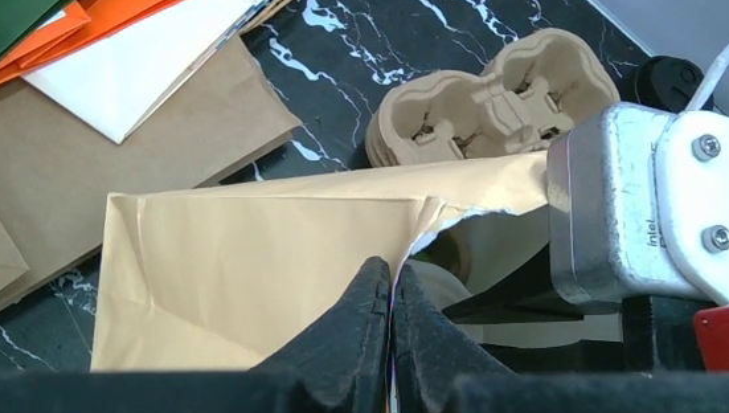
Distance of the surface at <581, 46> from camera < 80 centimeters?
Yep.

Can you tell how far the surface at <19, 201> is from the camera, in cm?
37.7

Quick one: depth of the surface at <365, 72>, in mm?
508

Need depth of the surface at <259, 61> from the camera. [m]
0.485

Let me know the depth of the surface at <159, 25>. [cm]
41.5

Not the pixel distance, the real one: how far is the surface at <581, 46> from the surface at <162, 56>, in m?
0.332

